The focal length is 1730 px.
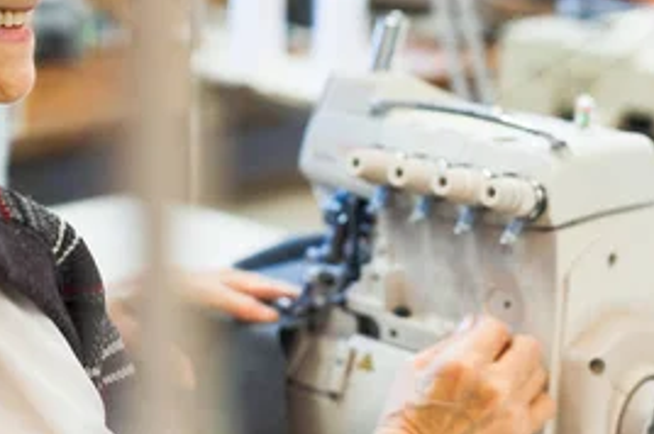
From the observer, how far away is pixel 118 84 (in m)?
0.59

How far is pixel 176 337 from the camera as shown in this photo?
1.92ft

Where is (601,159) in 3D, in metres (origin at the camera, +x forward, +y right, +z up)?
(1.47, 0.23, 0.05)

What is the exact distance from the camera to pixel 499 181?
1.42 m

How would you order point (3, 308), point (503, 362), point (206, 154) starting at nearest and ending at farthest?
point (206, 154), point (3, 308), point (503, 362)

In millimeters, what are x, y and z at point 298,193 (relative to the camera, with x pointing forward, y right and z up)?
(2583, -42, 35)

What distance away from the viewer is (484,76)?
6.86 ft

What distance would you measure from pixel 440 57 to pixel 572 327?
1.84 m

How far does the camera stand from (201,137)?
2.20ft

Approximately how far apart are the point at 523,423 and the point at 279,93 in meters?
1.70

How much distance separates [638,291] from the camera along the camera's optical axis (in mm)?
1517

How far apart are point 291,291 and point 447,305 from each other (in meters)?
0.18

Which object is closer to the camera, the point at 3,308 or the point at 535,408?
the point at 3,308

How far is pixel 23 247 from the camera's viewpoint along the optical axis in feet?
3.66

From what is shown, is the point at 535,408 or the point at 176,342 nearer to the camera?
the point at 176,342

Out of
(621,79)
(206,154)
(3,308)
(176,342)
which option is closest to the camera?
(176,342)

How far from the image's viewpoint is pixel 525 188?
1411 millimetres

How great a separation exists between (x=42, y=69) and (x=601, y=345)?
2.07 metres

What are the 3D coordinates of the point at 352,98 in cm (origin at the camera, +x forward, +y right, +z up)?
(159, 2, 11)

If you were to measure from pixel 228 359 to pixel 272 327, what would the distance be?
6 centimetres

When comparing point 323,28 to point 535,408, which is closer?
point 535,408

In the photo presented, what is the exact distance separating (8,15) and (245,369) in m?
0.49

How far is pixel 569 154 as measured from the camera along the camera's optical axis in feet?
4.72
